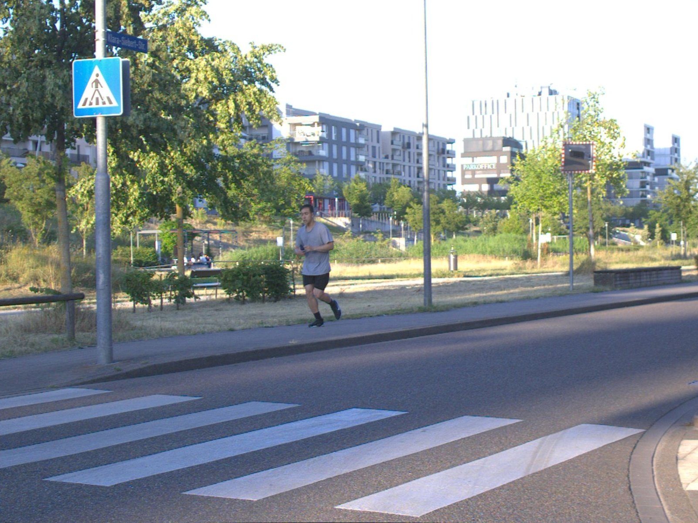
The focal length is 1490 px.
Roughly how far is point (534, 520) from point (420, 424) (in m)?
3.81

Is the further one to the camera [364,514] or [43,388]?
[43,388]

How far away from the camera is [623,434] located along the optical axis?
11348mm

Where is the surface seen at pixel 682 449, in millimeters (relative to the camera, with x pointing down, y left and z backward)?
(1325, -2361, -10648)

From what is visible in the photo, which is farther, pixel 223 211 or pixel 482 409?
pixel 223 211

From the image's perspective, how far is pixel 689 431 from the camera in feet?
38.0

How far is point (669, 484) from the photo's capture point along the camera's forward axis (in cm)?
919

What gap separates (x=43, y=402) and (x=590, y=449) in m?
4.96

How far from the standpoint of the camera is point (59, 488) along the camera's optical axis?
9.00m

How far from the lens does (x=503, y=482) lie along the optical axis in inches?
360

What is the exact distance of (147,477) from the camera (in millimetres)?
9291

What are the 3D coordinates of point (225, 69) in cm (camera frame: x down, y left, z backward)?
(-396, 254, -3083)

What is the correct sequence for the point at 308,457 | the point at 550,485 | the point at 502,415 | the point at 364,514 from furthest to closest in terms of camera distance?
the point at 502,415 → the point at 308,457 → the point at 550,485 → the point at 364,514

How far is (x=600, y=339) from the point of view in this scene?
68.4 feet

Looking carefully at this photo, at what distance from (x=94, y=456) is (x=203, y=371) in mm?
5630

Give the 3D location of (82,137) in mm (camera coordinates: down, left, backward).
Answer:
(-1626, 3507, -19606)

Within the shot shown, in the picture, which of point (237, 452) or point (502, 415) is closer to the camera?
point (237, 452)

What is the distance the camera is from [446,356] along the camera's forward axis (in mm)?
17863

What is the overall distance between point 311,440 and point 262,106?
21245mm

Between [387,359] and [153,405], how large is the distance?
5.04 metres

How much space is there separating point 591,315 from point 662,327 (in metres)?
2.62

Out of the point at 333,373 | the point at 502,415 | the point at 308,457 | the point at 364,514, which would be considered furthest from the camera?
the point at 333,373

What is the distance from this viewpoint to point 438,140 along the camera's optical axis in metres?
25.4
